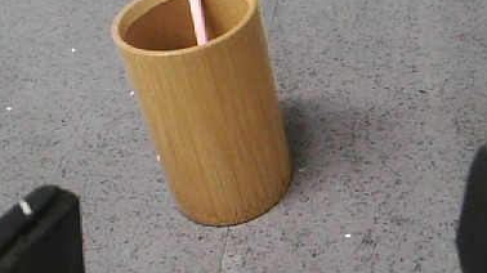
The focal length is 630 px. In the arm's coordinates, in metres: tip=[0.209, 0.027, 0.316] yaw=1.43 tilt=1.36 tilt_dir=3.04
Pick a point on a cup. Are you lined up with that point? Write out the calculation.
Cup: at (208, 97)
Going straight down, the gripper lands: below the picture
Gap right in the picture ≈ -0.049 m
Gap up in the picture ≈ 0.184 m
Picture right, in the arm's axes = (cos(yaw), sin(yaw)) = (cos(1.43), sin(1.43)) = (0.140, 0.990)
Picture up, in the arm's axes = (-sin(yaw), cos(yaw)) = (-0.990, 0.140)
Move = gap right × picture right + gap up × picture up = -0.049 × (0.140, 0.990) + 0.184 × (-0.990, 0.140) = (-0.189, -0.023) m
Goal = tip + move = (0.209, 0.027) + (-0.189, -0.023) = (0.020, 0.004) m
Length of the move = √((-0.189)² + (-0.023)²) = 0.190 m
Lined up (within 0.02 m)? 0.190 ≥ 0.02, so no
